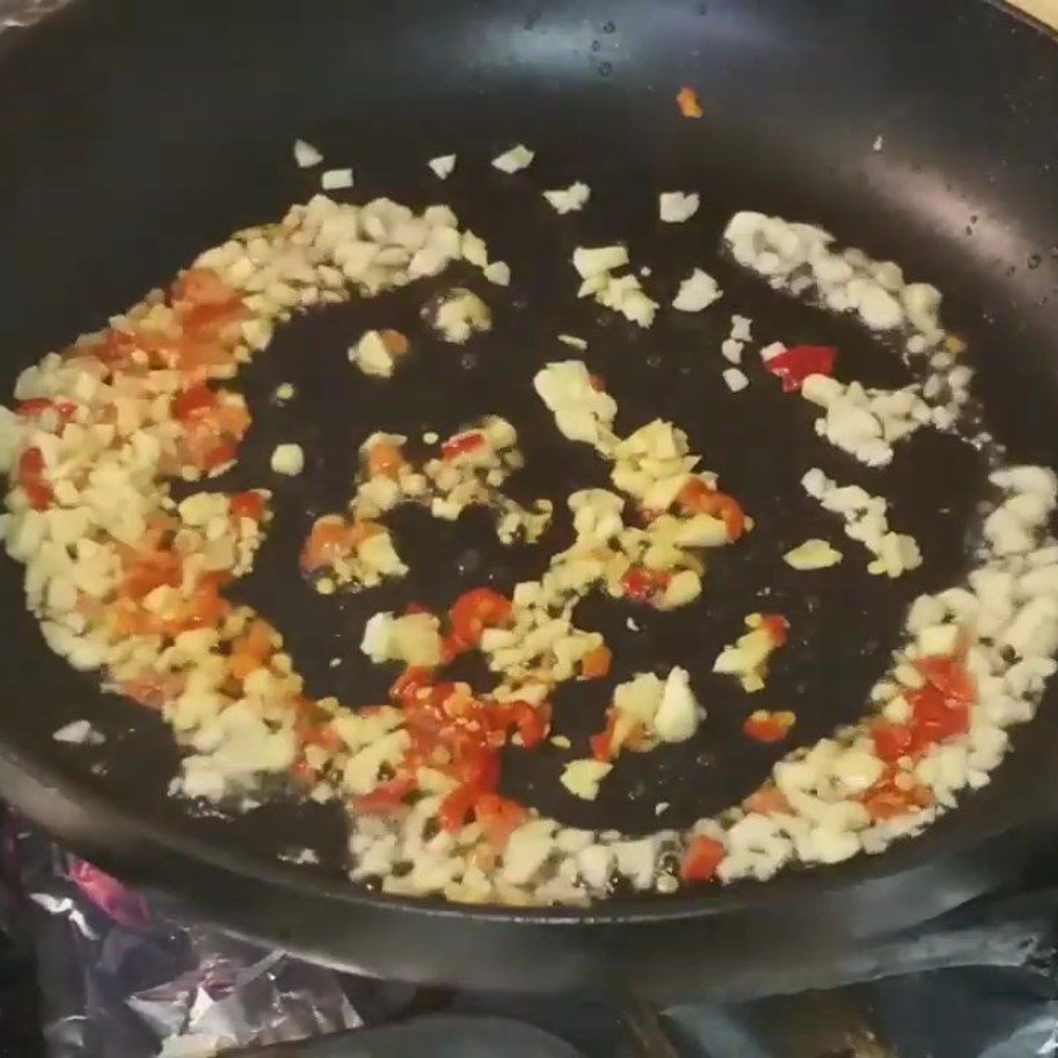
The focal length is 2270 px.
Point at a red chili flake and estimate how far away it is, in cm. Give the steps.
Location: (802, 364)
Endpoints: (771, 372), (836, 355)
Apparent span = √((836 - 771)² + (372 - 355)²) = 67 px
Physical span ≈ 1.4 cm
Depth = focal length × physical span / apparent span = 2270 × 1.4 / 67 = 47.4 cm
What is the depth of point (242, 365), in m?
0.472
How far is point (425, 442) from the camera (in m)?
0.461
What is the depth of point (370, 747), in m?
0.414
